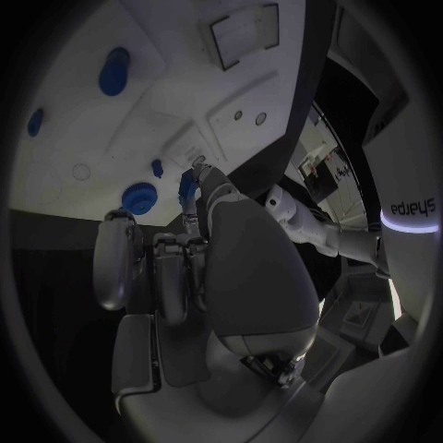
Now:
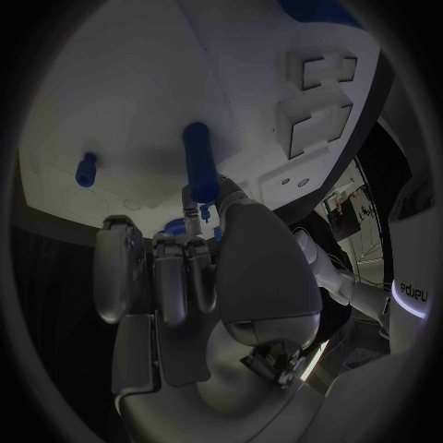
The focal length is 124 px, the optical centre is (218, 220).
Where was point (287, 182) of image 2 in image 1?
[240, 116]
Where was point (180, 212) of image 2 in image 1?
[131, 175]
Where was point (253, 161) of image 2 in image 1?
[191, 90]
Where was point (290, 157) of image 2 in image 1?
[224, 68]
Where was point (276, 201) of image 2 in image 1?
[237, 149]
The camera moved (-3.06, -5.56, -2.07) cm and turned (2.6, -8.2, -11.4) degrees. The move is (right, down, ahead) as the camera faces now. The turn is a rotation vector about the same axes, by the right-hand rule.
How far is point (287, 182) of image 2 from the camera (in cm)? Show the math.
In image 1: (240, 116)
Lens distortion: too large to triangulate
Depth by eye ~ 17.4 cm
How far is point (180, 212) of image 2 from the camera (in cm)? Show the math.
In image 1: (131, 175)
Lens distortion: too large to triangulate
Depth by eye ~ 18.4 cm
